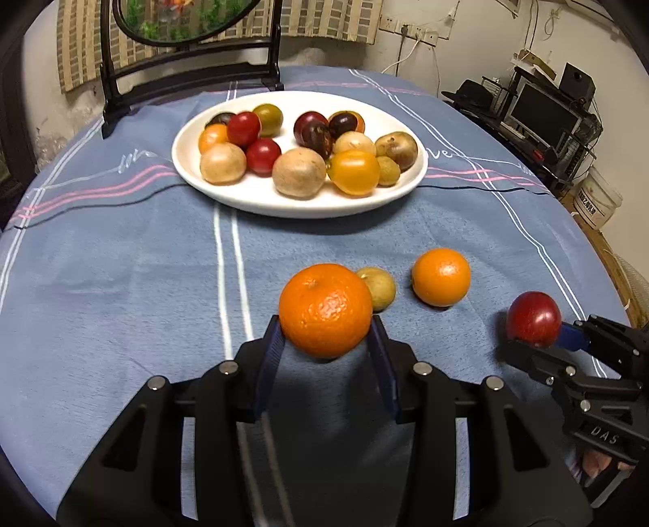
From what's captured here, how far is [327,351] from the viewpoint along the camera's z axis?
0.10 metres

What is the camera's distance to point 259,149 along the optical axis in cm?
19.2

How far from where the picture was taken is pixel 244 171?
0.20m

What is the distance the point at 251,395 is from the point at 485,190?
315 millimetres

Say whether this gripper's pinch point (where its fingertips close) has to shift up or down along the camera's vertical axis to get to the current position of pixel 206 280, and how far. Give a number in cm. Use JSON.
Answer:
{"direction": "up", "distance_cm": 2.0}

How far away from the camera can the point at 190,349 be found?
0.386 feet

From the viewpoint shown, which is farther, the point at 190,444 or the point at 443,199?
the point at 443,199

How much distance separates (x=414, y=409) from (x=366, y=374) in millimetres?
62

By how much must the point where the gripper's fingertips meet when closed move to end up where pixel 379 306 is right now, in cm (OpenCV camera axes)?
(3.2, -0.6, 0.8)

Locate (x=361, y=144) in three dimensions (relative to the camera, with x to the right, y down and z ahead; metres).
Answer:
(0.033, -0.100, 0.204)

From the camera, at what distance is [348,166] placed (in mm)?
182

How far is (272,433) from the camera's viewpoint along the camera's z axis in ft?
0.33

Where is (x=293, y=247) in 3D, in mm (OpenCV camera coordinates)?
(-21, -7, 167)

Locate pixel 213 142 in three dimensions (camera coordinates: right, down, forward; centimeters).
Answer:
(-10.1, -10.5, 19.6)

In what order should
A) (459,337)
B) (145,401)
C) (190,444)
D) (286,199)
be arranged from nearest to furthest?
(145,401)
(190,444)
(459,337)
(286,199)

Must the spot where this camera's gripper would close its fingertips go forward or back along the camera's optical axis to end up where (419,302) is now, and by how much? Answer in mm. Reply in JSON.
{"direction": "forward", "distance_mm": 24}

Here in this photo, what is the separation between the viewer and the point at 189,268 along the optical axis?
5.83 inches

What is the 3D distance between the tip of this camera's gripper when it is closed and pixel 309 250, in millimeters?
54

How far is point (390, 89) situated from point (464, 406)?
22.80 inches

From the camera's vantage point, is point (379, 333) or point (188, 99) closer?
point (379, 333)

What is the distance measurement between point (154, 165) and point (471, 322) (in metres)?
0.31

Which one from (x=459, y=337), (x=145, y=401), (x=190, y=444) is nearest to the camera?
(x=145, y=401)

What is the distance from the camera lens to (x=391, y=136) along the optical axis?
0.722 feet

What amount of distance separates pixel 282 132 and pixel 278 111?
0.097ft

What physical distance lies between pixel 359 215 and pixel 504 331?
14.8 cm

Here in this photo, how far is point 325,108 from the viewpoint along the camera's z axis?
296mm

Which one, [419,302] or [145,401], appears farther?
[419,302]
